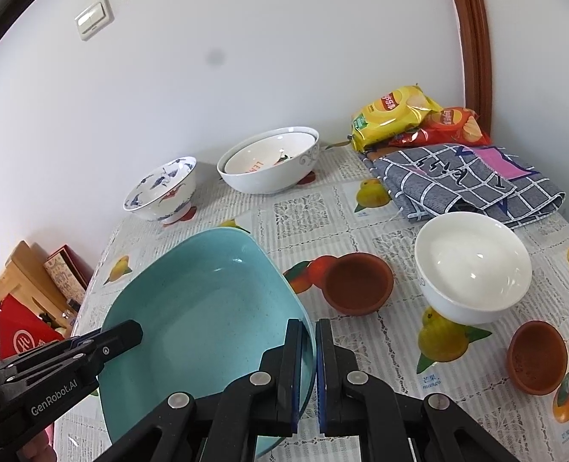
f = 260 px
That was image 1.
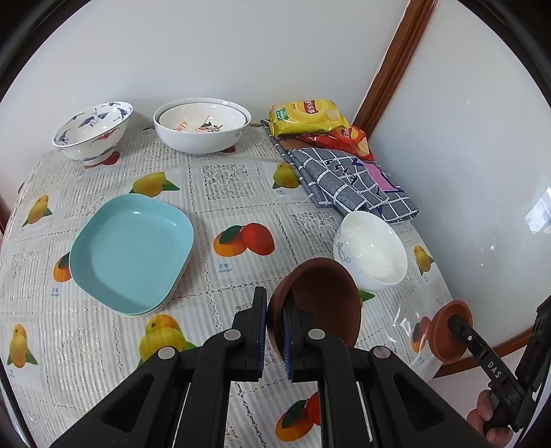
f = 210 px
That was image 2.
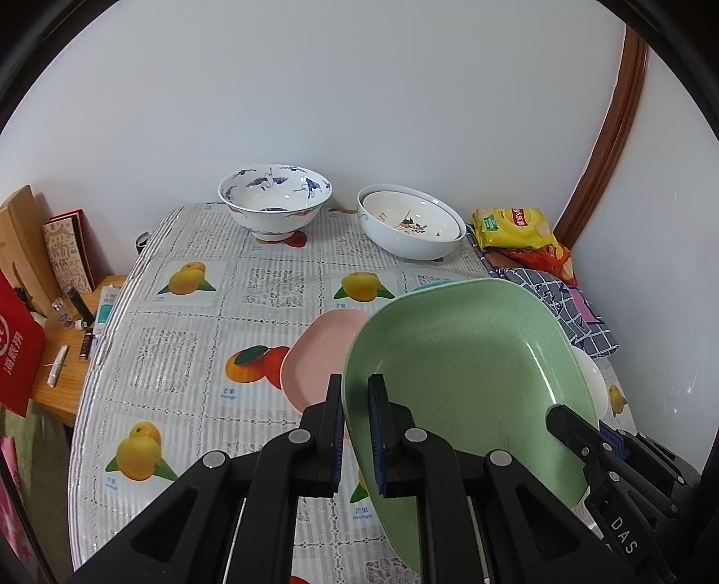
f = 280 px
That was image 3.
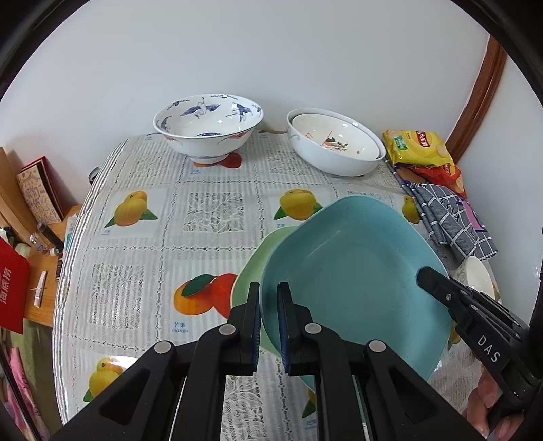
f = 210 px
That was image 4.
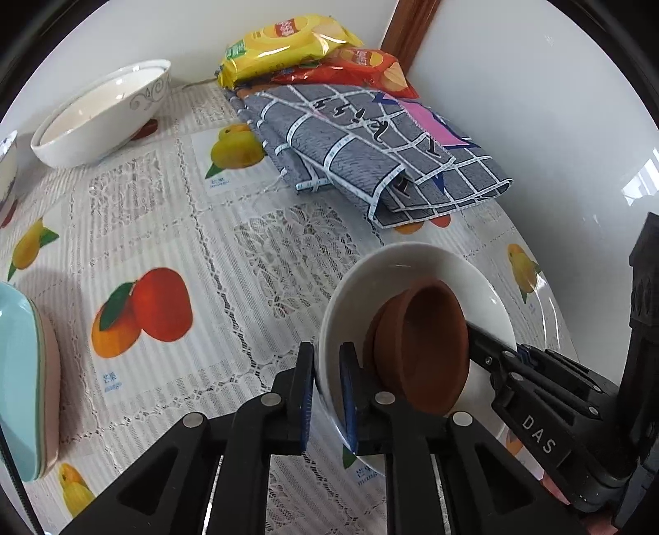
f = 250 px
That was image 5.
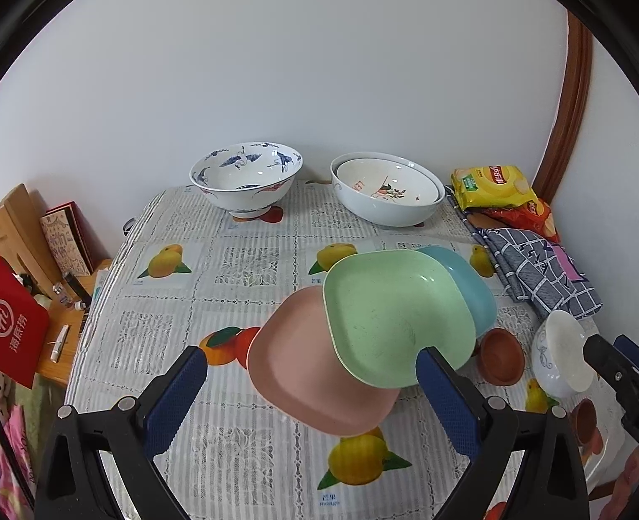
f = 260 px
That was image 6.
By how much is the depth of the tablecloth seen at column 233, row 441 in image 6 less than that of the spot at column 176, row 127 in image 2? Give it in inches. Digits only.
7.7
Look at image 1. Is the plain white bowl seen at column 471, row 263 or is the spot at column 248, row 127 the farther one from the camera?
spot at column 248, row 127
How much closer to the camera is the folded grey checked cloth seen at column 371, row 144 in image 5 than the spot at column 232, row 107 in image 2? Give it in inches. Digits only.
10.0
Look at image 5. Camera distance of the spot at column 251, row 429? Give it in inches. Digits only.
2.4
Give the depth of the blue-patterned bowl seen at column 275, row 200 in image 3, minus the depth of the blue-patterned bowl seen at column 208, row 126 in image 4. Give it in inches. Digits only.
4.2
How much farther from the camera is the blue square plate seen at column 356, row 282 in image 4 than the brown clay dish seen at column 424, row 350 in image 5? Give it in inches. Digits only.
0.9
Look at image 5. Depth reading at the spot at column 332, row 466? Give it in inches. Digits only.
4.9
